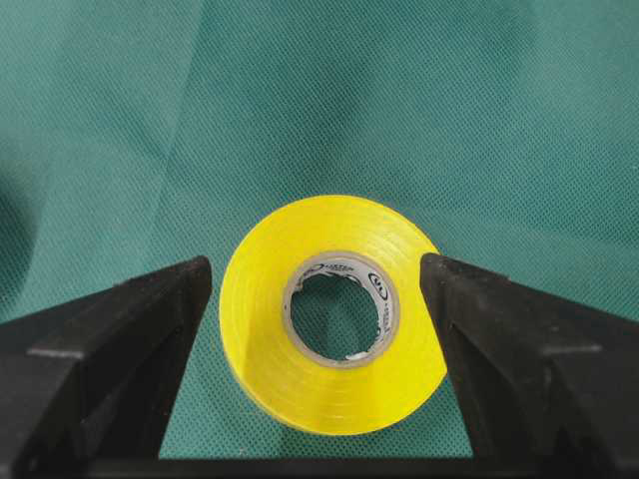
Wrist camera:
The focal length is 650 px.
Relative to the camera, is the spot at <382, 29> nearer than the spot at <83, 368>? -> No.
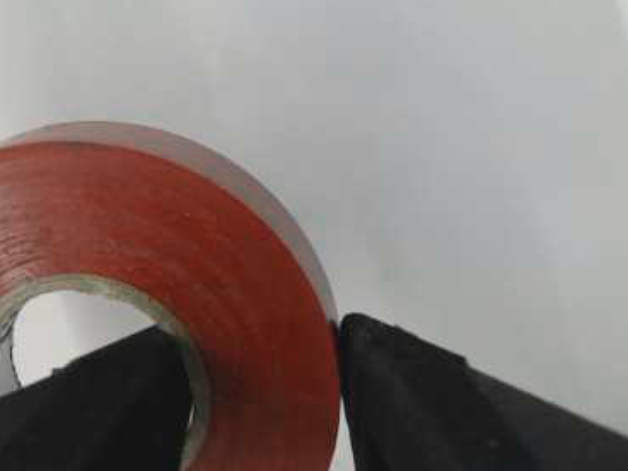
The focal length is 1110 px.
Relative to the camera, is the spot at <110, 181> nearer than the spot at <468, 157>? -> Yes.
